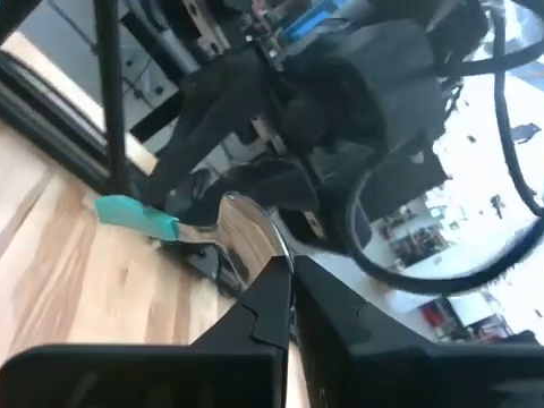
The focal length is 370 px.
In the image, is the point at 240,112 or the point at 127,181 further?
the point at 127,181

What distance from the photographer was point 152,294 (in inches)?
18.41

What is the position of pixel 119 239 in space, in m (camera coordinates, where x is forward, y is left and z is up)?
(0.466, 0.197, -0.046)

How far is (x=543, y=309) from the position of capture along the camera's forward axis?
12.704 feet

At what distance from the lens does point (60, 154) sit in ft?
1.437

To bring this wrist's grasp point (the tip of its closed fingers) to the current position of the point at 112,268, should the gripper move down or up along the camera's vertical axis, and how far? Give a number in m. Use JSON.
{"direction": "down", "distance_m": 0.057}

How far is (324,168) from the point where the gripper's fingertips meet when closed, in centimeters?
10.7

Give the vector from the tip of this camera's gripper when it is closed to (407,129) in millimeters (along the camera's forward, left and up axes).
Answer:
(66, -58, 54)

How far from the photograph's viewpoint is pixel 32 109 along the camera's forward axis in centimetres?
42.7

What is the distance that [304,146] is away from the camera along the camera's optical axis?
0.654ft

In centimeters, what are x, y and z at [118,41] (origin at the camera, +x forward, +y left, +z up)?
(37.0, 15.8, 16.7)

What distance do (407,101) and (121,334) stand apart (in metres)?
0.370

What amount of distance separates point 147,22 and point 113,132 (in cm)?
50.9

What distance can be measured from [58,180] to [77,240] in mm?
80

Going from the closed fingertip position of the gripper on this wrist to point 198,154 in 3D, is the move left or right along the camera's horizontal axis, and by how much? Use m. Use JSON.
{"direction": "left", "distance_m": 0.039}

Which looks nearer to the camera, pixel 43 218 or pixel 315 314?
pixel 315 314

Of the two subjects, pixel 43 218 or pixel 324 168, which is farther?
pixel 43 218

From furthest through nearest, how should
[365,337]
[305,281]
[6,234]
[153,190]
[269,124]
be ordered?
[6,234] → [269,124] → [153,190] → [305,281] → [365,337]

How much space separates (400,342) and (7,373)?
2.08 inches

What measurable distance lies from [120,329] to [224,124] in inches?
12.46

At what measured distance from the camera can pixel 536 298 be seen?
3907mm

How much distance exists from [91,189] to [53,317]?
0.608 feet

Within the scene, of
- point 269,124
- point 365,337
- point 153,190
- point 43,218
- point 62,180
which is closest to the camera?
point 365,337

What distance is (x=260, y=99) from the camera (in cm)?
18.2

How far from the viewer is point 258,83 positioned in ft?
0.585

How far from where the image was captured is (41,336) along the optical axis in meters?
0.318

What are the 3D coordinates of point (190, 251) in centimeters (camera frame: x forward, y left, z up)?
(56.3, 12.5, -7.2)
